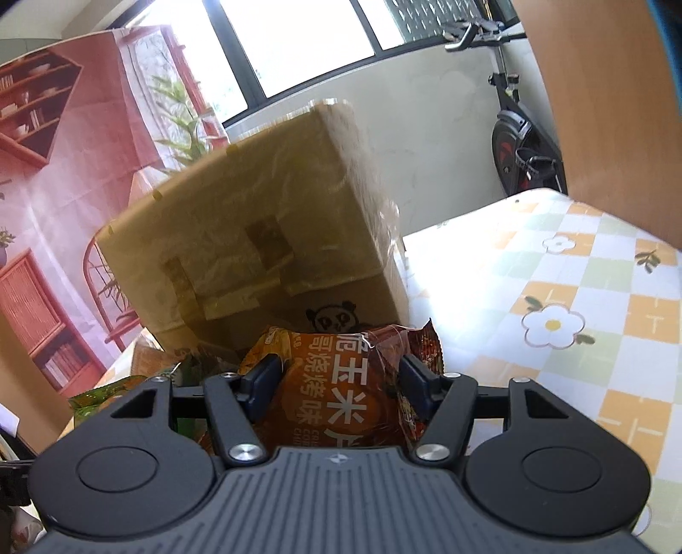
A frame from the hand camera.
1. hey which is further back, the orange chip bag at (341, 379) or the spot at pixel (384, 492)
Looking at the orange chip bag at (341, 379) and the spot at pixel (384, 492), the one further back is the orange chip bag at (341, 379).
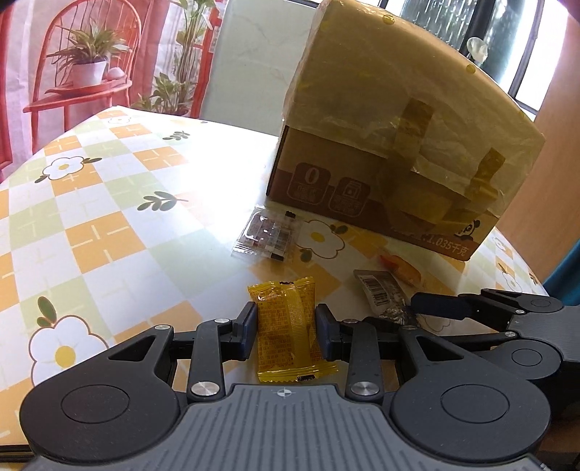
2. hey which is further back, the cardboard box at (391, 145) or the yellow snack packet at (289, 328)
Looking at the cardboard box at (391, 145) and the yellow snack packet at (289, 328), the one further back is the cardboard box.
